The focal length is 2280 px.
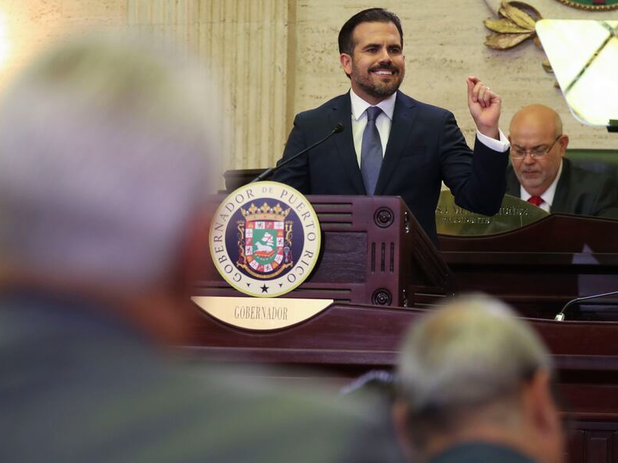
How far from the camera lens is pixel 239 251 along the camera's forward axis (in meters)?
5.85

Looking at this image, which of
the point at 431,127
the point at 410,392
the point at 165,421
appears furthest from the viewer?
the point at 431,127

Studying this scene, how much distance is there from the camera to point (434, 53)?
14.3 m

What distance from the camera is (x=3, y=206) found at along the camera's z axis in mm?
1350

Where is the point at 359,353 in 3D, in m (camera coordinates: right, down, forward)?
(0.12, 0.29, 5.47)

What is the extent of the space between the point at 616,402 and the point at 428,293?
3.20 feet

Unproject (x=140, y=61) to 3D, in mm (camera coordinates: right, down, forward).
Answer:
(-106, -107, 1430)

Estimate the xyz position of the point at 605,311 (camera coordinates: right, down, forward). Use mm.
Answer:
(1175, 318, 9018)

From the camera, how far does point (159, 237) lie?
1355 mm

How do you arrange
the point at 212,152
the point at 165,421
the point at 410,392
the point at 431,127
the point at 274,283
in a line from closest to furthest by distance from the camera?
the point at 165,421 → the point at 212,152 → the point at 410,392 → the point at 274,283 → the point at 431,127

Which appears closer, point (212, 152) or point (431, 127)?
point (212, 152)

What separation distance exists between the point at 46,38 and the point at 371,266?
9762 millimetres

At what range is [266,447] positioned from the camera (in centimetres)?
123

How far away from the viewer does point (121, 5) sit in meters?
15.0

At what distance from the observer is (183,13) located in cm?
1453

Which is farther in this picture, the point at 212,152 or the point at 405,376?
the point at 405,376

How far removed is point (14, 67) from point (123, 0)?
0.86m

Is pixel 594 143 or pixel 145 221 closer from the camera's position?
pixel 145 221

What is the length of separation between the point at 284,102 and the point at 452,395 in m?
12.3

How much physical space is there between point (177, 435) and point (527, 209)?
30.3 ft

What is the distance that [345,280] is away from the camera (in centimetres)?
579

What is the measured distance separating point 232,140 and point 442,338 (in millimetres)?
12025

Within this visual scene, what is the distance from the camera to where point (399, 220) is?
226 inches
